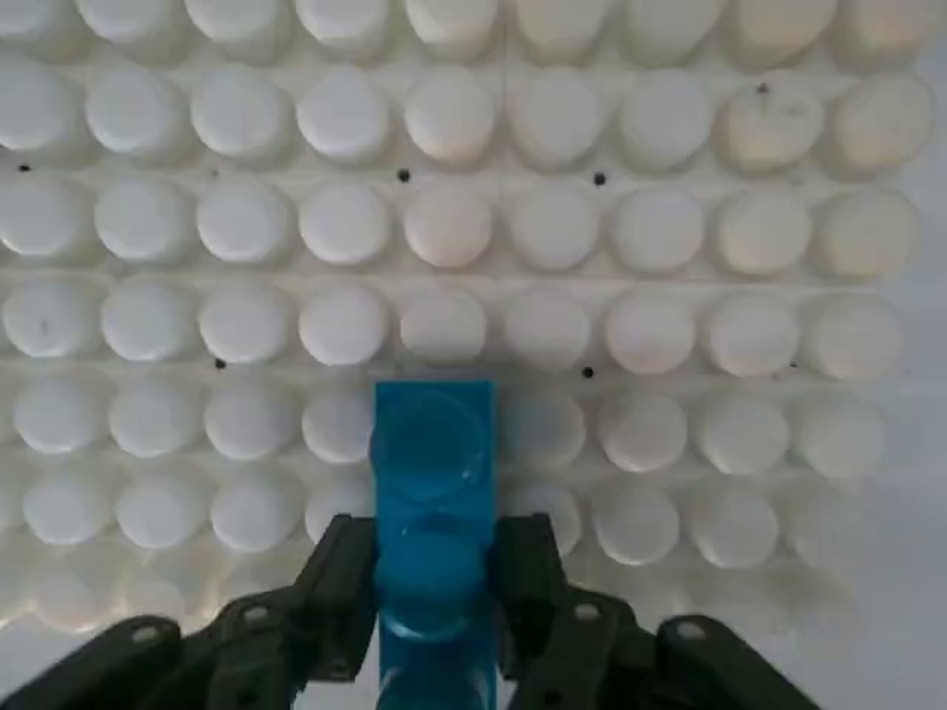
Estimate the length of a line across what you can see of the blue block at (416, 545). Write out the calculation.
True size ≈ 2.6 cm
Endpoints: (376, 545), (491, 545)
Size in pixels = 491 - 376 = 115 px
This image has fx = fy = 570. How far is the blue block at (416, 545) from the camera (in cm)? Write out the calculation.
Depth = focal length × true size / size in pixels = 570 × 2.6 / 115 = 12.9 cm
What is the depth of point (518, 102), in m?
0.166
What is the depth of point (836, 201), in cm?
16.9
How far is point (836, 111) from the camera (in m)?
0.165
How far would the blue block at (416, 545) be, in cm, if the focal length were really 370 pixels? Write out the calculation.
Depth = focal length × true size / size in pixels = 370 × 2.6 / 115 = 8.4 cm
